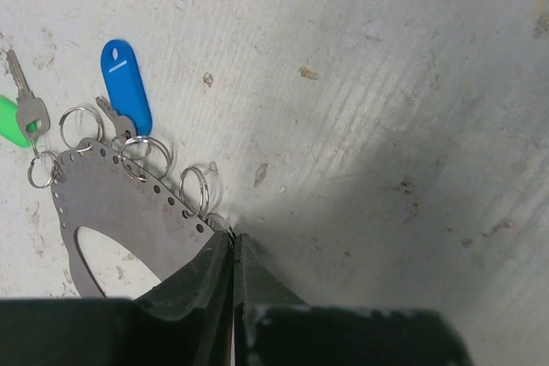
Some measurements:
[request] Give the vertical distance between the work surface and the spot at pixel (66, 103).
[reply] It's 0.0 centimeters up.
